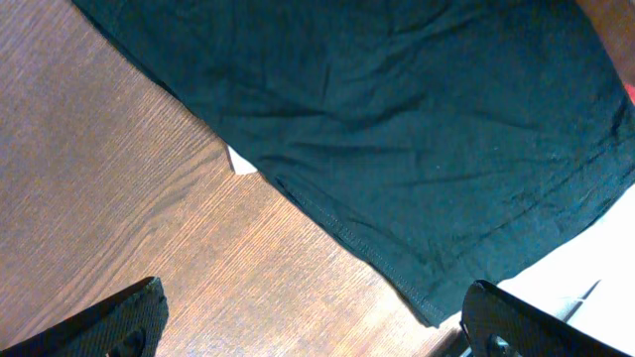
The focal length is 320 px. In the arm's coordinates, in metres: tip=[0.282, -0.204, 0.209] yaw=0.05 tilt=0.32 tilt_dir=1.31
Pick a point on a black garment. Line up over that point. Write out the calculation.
Black garment: pixel (429, 115)
Going straight down, the gripper lands at: (293, 186)
Offset right in the picture ≈ 0.130 m
Offset up in the picture ≈ 0.068 m
Picture right, in the arm's axes = (cos(yaw), sin(yaw)) = (cos(0.05), sin(0.05)) = (0.999, 0.050)
Picture up, in the arm's axes = (-sin(yaw), cos(yaw)) = (-0.050, 0.999)
Move = offset right × picture right + offset up × picture up = 0.130 × (0.999, 0.050) + 0.068 × (-0.050, 0.999) = (0.126, 0.074) m
New position = tip + move = (0.282, -0.204) + (0.126, 0.074) = (0.408, -0.130) m
Distance to move = √(0.126² + 0.074²) = 0.146 m
Lined up before moving (within 0.02 m)? 0.146 ≥ 0.02, so no
